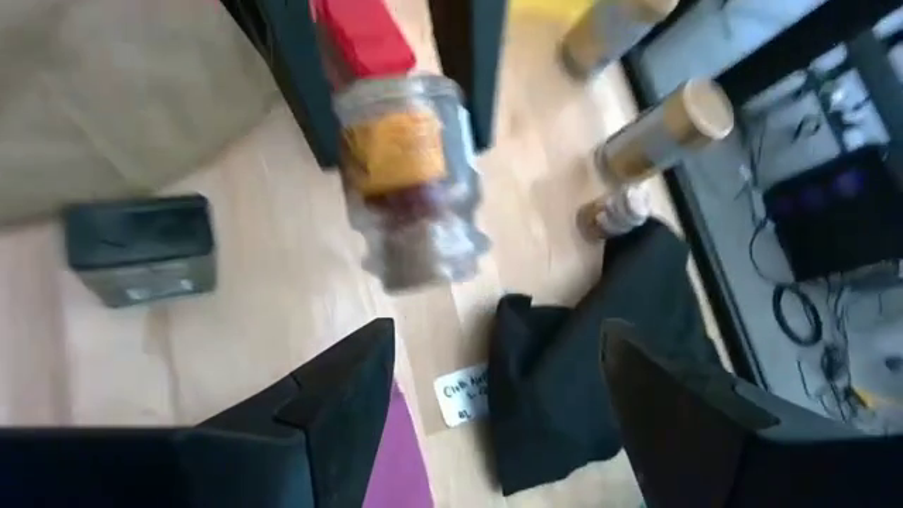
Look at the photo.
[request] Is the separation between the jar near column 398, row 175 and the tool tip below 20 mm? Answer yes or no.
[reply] No.
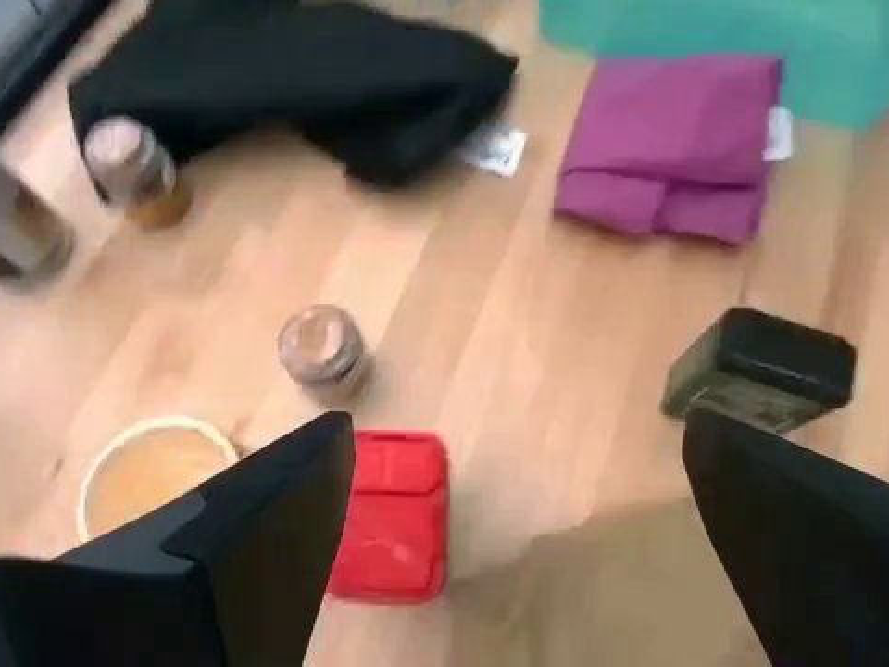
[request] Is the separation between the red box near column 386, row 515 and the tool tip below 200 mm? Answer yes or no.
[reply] Yes.
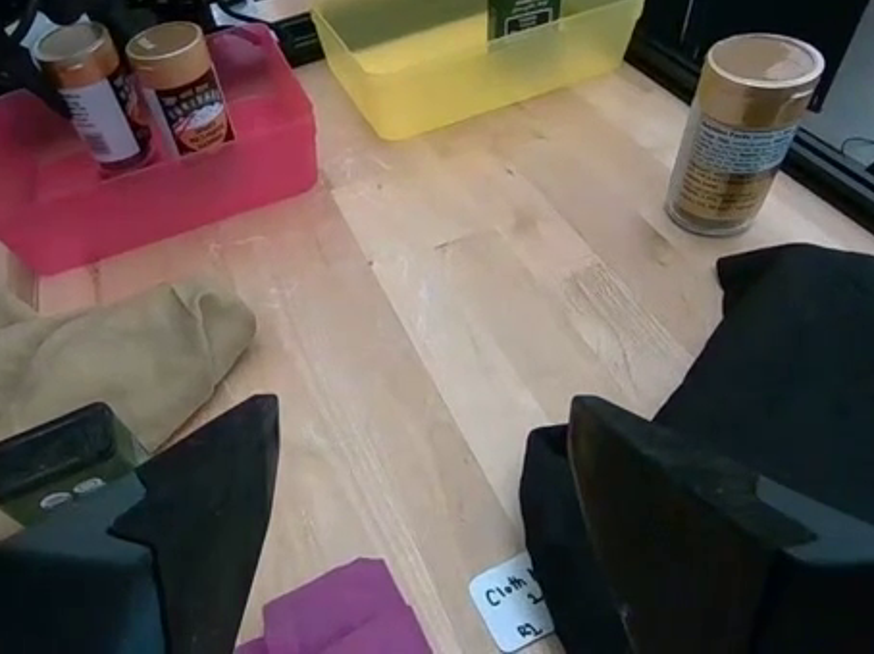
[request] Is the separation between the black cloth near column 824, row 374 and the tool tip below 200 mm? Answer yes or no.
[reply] No.
